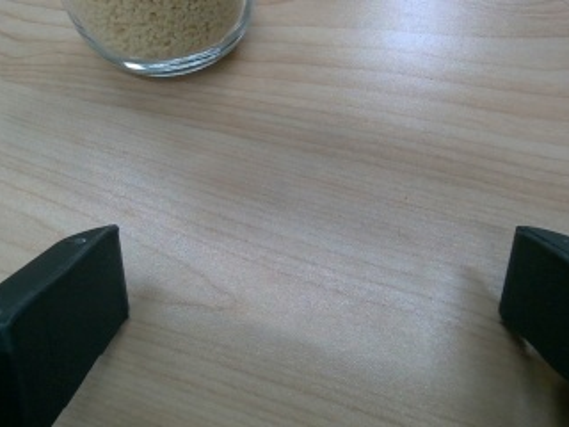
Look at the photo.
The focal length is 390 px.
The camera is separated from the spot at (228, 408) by 0.086 meters.
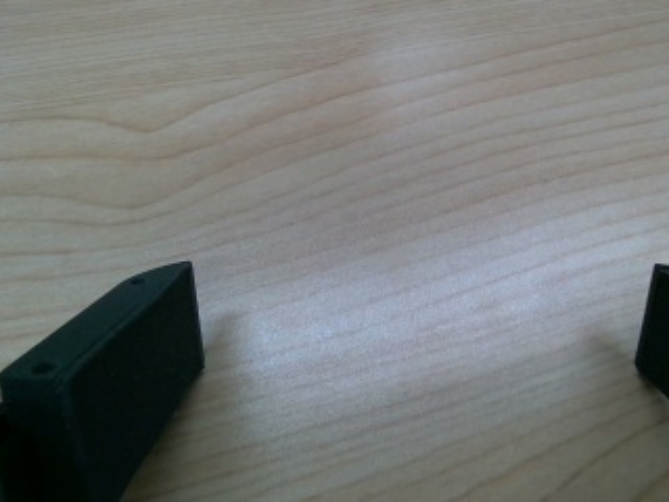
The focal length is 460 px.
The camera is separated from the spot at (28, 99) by 0.139 meters.
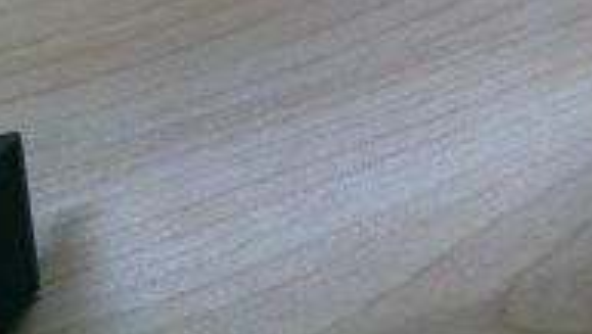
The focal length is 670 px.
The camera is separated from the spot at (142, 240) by 0.100 meters.
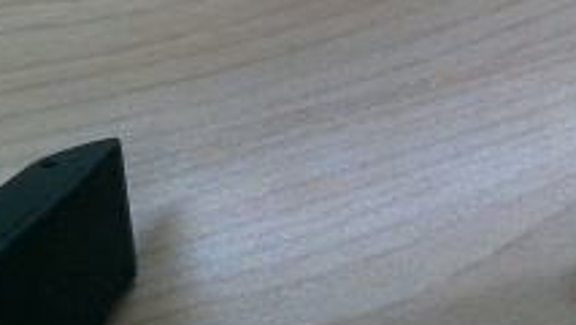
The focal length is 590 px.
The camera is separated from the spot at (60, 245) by 0.074 meters.
